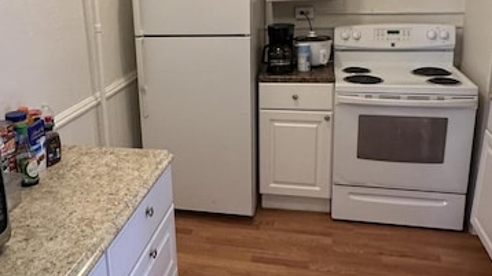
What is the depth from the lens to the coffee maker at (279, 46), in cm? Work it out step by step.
Edge pixels: (279, 22), (279, 74)
Actual size across the line of sight: about 31.6 cm
Size in pixels = 74 - 22 = 52 px
Focal length: about 470 px
Distance from the camera = focal length * actual size / size in pixels = 470 * 31.6 / 52 = 285.6 cm
